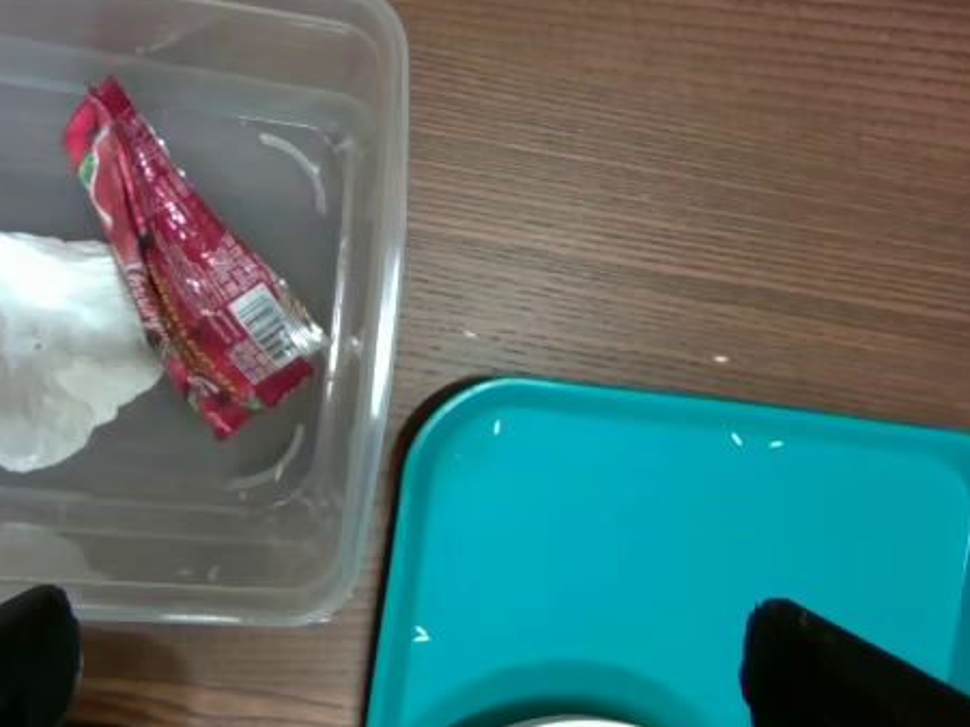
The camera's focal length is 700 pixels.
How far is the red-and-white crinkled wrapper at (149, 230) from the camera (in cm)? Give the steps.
Real size ~ 13.3 cm
Opposite edges: (69, 128), (281, 399)
Size in pixels = sqrt((281 - 69)**2 + (399 - 128)**2) = 344 px
Distance from the camera = focal length * real size / size in pixels = 700 * 13.3 / 344 = 27.1 cm
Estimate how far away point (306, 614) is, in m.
0.203
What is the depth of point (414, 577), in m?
0.307
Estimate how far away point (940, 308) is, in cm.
33.9
